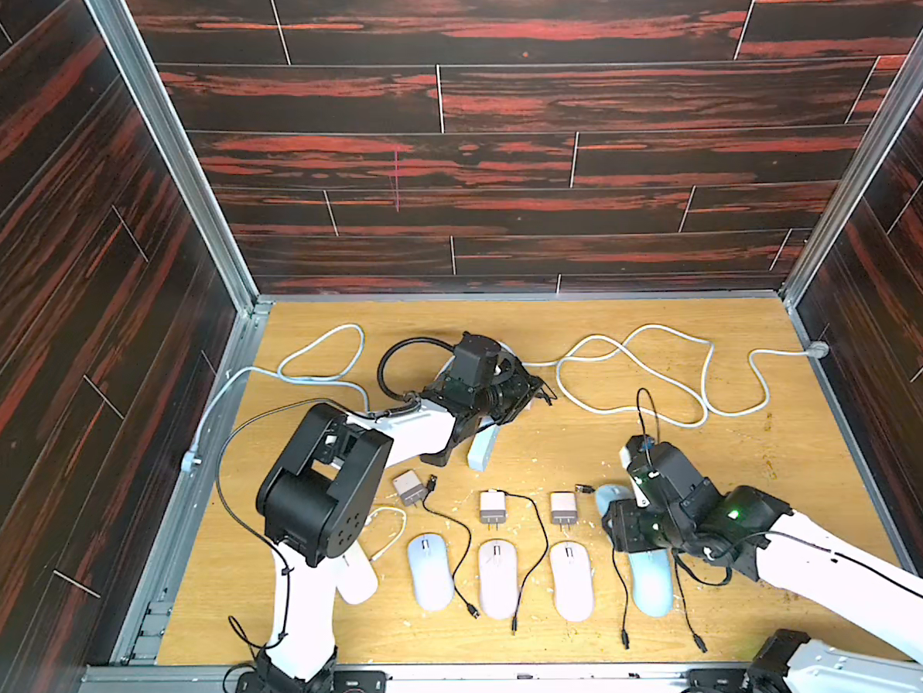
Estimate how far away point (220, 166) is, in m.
1.014
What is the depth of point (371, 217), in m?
1.062
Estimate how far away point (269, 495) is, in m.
0.543
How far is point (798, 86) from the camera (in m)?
0.903
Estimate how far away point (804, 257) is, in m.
1.160
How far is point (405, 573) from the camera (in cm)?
85.2
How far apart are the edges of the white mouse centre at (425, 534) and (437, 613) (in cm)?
11.1
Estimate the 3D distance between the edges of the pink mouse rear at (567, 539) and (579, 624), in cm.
11.7
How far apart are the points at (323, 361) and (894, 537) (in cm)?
105.9
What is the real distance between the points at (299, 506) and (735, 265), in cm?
103.0
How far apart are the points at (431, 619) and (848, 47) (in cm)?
105.6
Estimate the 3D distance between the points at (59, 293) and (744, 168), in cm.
108.0
